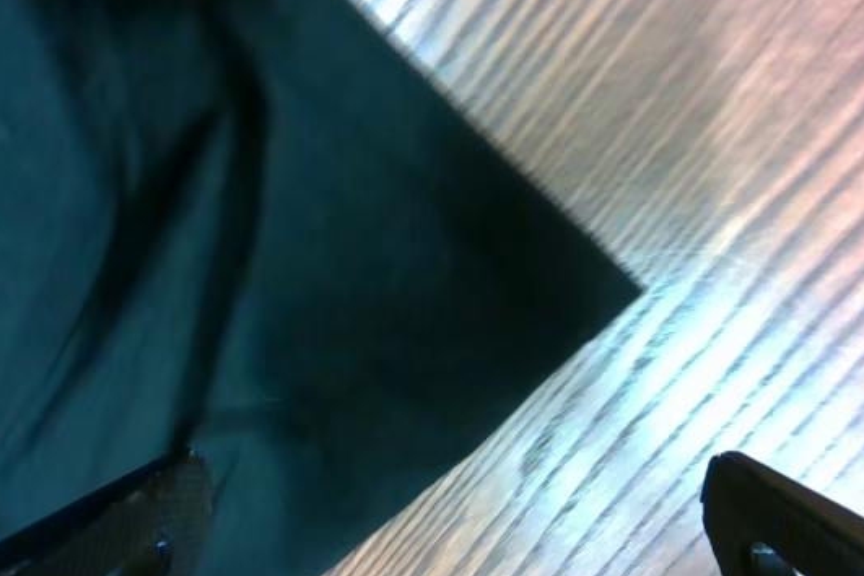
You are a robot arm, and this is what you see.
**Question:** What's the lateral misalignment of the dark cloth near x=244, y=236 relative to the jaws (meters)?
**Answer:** It comes to 0.06 meters left.

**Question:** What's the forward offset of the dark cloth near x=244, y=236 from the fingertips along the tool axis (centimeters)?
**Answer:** 6 centimeters in the pointing direction.

